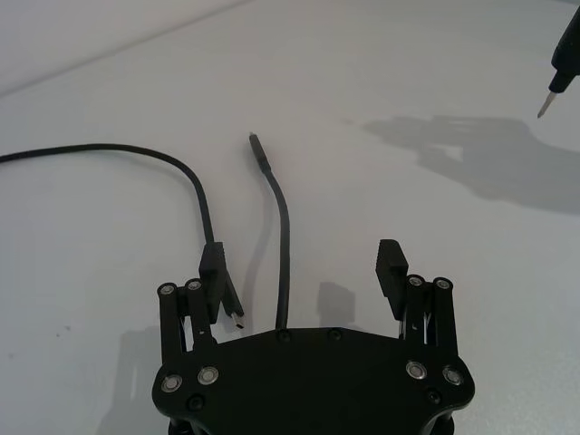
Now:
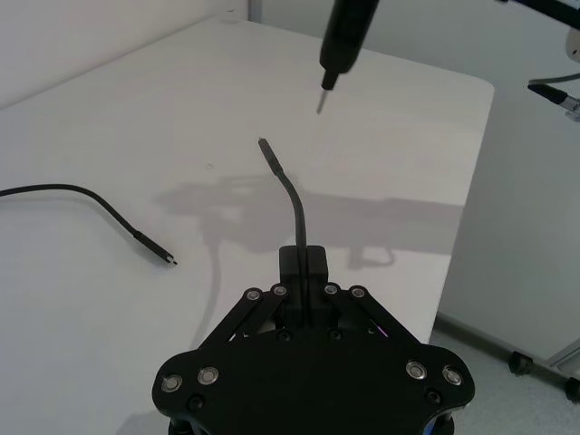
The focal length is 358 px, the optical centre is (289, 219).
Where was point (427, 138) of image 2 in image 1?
out of view
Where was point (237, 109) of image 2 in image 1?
[376, 59]
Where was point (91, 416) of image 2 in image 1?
hidden
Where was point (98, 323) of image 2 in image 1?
hidden
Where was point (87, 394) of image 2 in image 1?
hidden
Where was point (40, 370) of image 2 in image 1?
[144, 334]
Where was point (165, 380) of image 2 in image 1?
on the gripper
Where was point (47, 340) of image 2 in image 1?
[154, 299]
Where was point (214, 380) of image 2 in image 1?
on the gripper
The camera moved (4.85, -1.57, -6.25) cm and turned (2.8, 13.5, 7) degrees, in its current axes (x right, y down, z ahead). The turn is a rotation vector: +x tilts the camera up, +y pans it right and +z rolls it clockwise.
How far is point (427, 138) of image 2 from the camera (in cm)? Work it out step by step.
Same point in image 1: out of view, so can't triangulate
Depth ≈ 46.1 cm
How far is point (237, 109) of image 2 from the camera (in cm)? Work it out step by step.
Same point in image 1: (376, 59)
Lens distortion: small
Corrected for the turn = (376, 59) rotated by (-2.8, -13.5, -7) degrees = (271, 79)
Shift in x = 271 − 237 = 34 px
Pixels from centre = 271 − 289 = -18 px
Depth = (focal length × move right − pixels from centre × move ahead) / shift = (358 × 4.85 − (-18) × (-6.25)) / 34 = (1736.3 − 112.5) / 34 = 1623.8 / 34 = 47.8 cm
